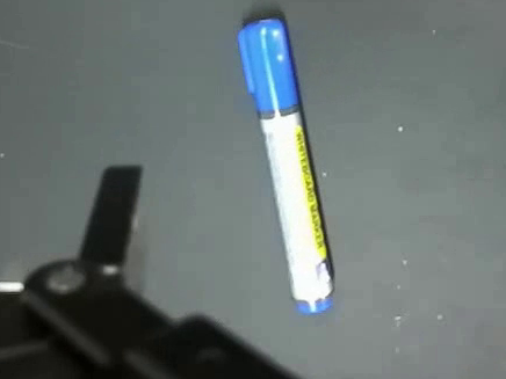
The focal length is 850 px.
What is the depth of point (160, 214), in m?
0.392
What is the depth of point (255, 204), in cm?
38.3
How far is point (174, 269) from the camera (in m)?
0.397
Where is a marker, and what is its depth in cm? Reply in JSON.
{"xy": [264, 35], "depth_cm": 34.8}
